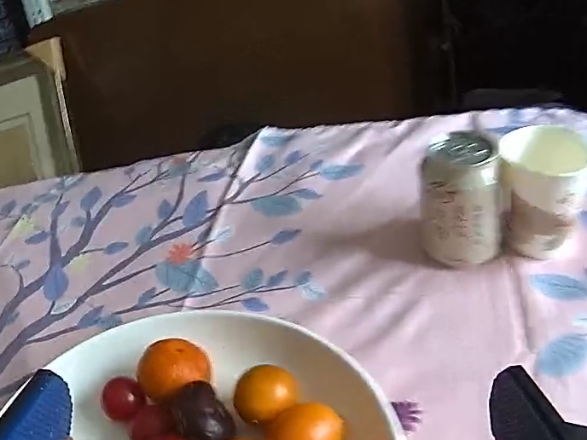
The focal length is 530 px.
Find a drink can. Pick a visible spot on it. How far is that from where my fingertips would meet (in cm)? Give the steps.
Where the fingertips would meet: at (287, 370), depth: about 12.9 cm
Drink can: at (461, 227), depth: about 36.6 cm
Forward = object depth - fingertip depth = 36.6 - 12.9 = 23.7 cm
Right of the fingertips: about 12.8 cm
Down from the fingertips: about -3.5 cm
Distance = sqrt(forward^2 + right^2 + down^2) = sqrt(23.7^2 + 12.8^2 + (-3.5)^2) = 27.2 cm
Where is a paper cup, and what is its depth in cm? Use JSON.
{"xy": [546, 162], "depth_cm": 34.9}
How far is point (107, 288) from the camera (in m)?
0.450
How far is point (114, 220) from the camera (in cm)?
53.2
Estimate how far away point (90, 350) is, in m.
0.338
